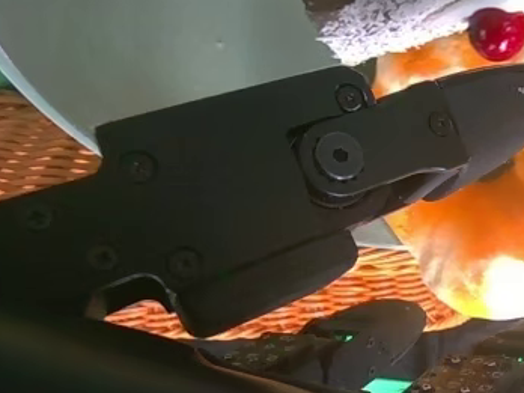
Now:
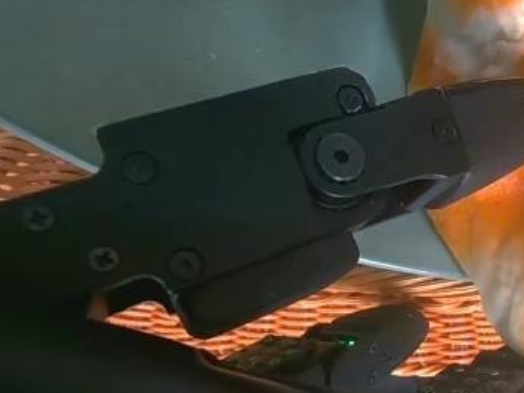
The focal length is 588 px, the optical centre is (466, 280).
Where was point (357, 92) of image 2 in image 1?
on the gripper
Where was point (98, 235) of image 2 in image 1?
on the gripper
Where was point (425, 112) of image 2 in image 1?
on the gripper
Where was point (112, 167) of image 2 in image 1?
on the gripper
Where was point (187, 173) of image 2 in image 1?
on the gripper
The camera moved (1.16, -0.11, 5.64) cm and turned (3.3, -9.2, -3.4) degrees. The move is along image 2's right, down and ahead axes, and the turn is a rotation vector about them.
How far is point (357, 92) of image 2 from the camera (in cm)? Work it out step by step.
Match in image 1: it moves with the camera, so can't triangulate
Estimated depth ≈ 8.4 cm
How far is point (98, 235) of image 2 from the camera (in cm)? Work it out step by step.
Match in image 1: it moves with the camera, so can't triangulate
Estimated depth ≈ 6.5 cm
